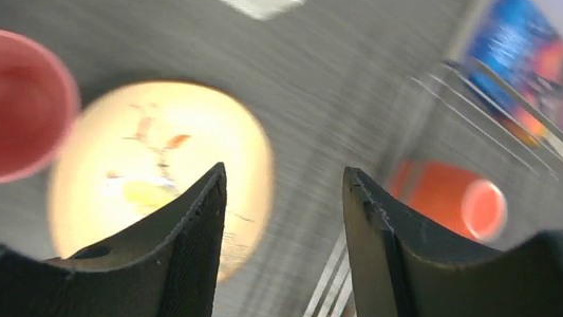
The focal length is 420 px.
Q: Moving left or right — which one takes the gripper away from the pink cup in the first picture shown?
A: right
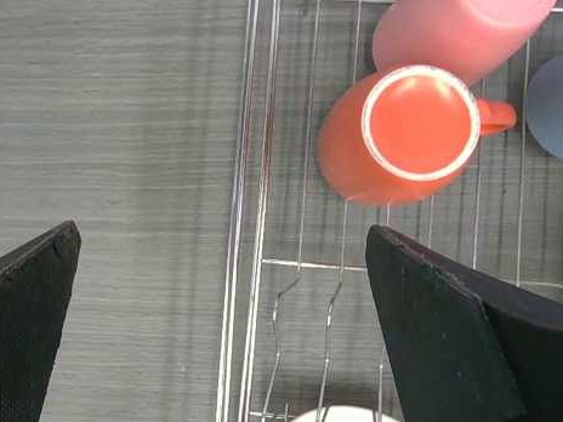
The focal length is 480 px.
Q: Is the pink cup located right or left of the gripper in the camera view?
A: right
